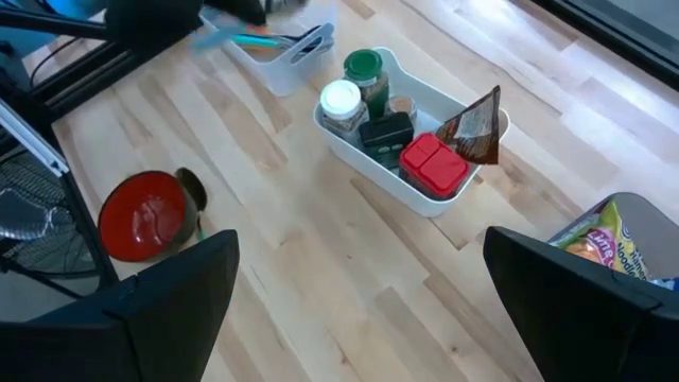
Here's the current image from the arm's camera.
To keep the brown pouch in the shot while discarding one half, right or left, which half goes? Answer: Left
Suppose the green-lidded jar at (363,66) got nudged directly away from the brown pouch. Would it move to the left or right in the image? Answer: Left
